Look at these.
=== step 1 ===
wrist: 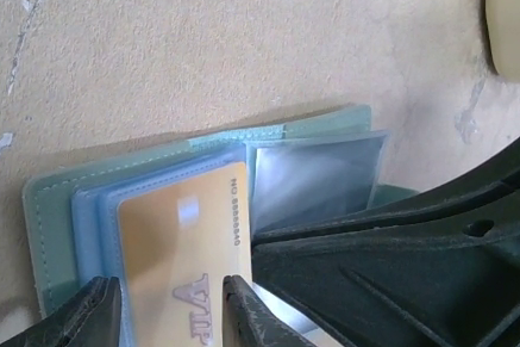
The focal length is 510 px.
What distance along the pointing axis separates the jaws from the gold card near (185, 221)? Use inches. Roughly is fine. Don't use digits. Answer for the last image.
one inch

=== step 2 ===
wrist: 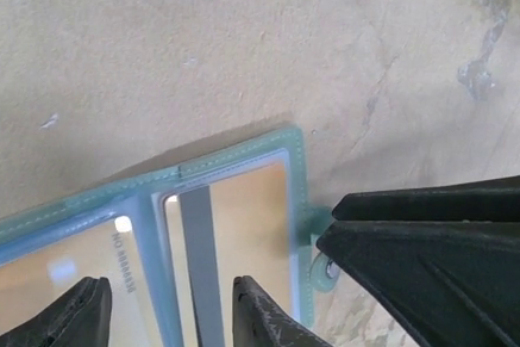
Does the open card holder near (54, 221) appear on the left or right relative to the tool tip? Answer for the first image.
left

